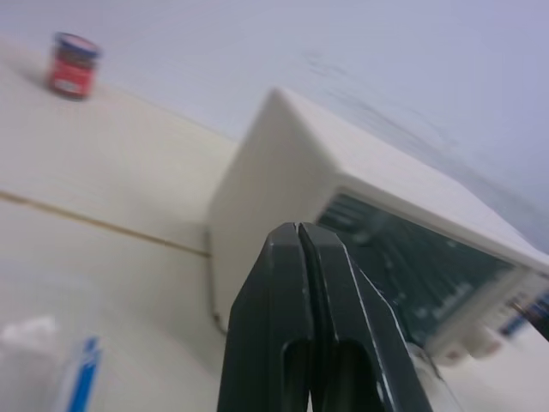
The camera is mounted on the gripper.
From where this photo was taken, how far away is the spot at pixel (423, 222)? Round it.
24 cm
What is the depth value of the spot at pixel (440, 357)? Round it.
38 cm
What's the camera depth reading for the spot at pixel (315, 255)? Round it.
7 cm
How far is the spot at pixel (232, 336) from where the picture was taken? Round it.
6 cm
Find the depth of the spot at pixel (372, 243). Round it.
48 cm
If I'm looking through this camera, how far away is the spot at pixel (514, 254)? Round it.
30 cm
